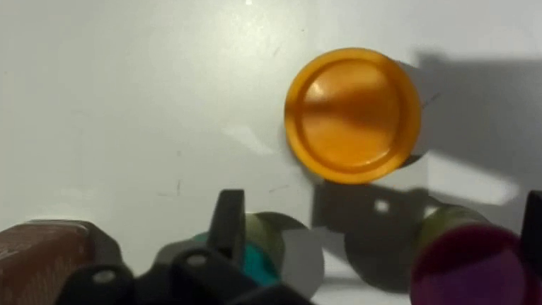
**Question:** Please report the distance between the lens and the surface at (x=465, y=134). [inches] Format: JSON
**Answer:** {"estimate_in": 9.3}

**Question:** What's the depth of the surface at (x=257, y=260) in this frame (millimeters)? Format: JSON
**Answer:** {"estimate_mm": 210}

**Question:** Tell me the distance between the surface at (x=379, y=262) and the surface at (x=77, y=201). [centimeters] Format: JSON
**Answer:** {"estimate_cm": 16.0}

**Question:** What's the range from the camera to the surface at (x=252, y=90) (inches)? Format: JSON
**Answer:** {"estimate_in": 9.9}

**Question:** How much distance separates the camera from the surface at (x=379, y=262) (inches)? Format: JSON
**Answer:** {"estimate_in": 10.0}

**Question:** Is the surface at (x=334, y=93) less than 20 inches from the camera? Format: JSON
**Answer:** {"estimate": true}

